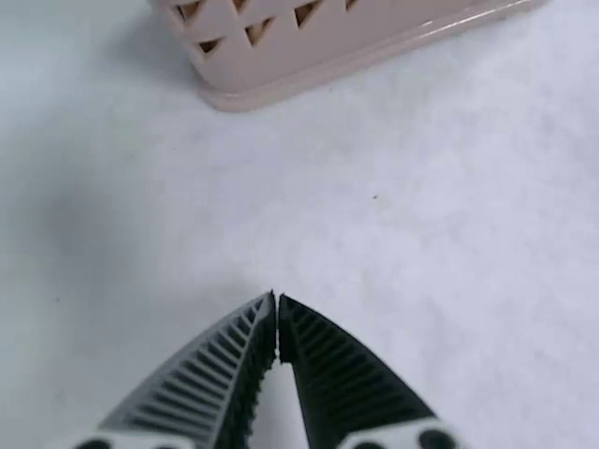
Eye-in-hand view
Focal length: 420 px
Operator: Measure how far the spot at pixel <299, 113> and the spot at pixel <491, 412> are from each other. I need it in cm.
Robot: Measured point to point, the spot at pixel <299, 113> and the spot at pixel <491, 412> are 11.5 centimeters apart.
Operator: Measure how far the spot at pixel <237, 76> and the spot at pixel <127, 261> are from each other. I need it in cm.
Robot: Measured point to point, the spot at pixel <237, 76> and the spot at pixel <127, 261> are 7.6 centimeters apart.
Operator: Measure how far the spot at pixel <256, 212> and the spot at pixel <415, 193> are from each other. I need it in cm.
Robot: Measured point to point, the spot at pixel <256, 212> and the spot at pixel <415, 193> are 5.5 centimeters apart.
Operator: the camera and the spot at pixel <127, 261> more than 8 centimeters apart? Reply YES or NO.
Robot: YES
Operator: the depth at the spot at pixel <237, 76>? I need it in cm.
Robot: Along the camera's viewing axis, the spot at pixel <237, 76> is 14.1 centimeters out.
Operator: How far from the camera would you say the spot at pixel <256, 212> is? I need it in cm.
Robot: From the viewpoint of this photo, the spot at pixel <256, 212> is 14.9 centimeters away.
